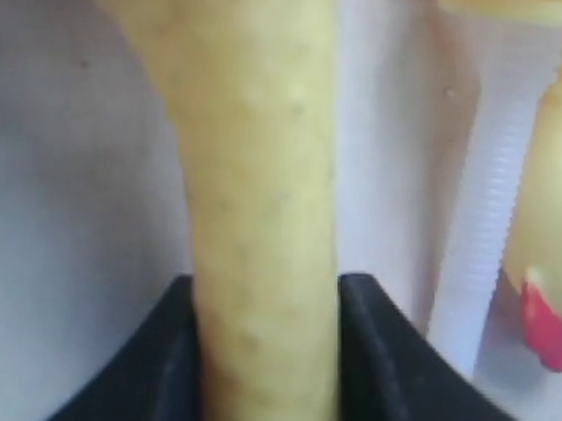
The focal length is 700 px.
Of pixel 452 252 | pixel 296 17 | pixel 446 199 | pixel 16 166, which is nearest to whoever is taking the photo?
pixel 296 17

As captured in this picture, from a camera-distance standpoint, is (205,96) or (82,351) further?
(82,351)

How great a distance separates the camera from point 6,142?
11.6 centimetres

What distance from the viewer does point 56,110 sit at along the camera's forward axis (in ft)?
0.393

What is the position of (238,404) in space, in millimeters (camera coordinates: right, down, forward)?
(-6, 25, 96)

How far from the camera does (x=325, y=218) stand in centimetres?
9.3

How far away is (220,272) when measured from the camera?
9.1cm

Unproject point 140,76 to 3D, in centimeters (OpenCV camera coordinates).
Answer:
(-2.6, -2.5, 12.8)

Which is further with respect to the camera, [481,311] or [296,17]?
[481,311]

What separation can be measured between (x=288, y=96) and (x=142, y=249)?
60 mm

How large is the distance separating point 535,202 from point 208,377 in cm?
10.5

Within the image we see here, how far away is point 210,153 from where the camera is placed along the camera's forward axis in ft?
0.280

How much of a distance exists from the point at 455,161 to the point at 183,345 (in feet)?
0.345

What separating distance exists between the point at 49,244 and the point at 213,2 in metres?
0.065

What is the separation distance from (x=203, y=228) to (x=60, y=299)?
0.046 metres

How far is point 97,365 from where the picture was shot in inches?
5.11

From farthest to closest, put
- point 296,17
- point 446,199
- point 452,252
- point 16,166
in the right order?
point 446,199 → point 452,252 → point 16,166 → point 296,17

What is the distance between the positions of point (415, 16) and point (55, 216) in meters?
0.096

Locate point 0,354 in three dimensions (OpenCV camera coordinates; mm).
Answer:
(-46, 23, 119)

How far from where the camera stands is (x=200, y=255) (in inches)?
3.64

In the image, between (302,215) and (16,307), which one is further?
(16,307)

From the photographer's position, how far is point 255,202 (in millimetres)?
87

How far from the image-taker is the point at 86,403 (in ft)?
0.267
